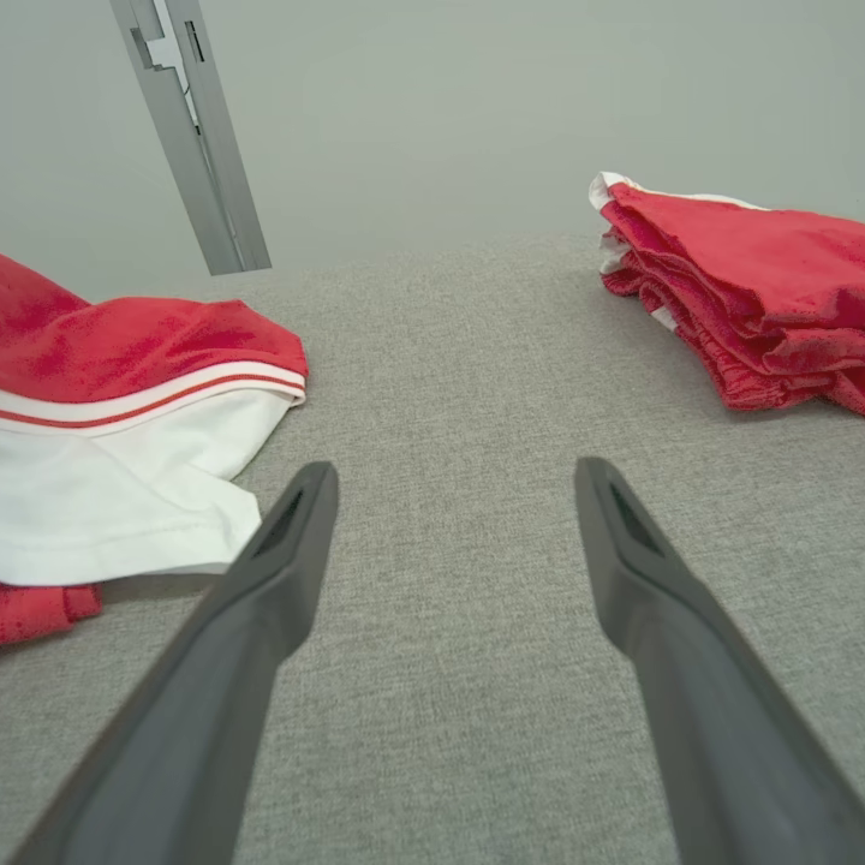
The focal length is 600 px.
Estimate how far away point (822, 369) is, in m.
0.217
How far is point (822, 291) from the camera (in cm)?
20.6
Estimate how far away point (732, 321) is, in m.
0.229
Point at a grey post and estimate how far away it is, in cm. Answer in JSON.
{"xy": [192, 133], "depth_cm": 62.4}
